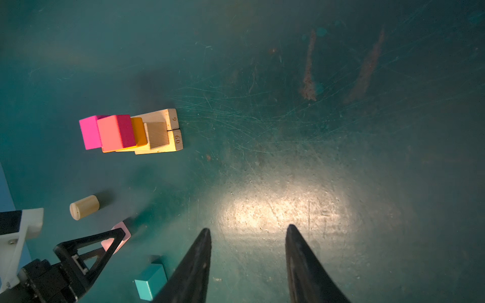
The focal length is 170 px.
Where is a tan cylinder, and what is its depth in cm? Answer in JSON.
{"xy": [81, 208], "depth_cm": 29.3}
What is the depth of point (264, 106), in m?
0.18
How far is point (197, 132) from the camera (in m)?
0.22
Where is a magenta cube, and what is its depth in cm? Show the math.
Pixel: (88, 124)
Opposite edges: (93, 116), (98, 147)
Apparent span = √((98 − 93)² + (147 − 116)²) = 31 px
Real span ≈ 3.0 cm
Distance from the camera = focal length × real span / apparent span = 170 × 3.0 / 31 = 16.5 cm
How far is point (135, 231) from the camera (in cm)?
29.0
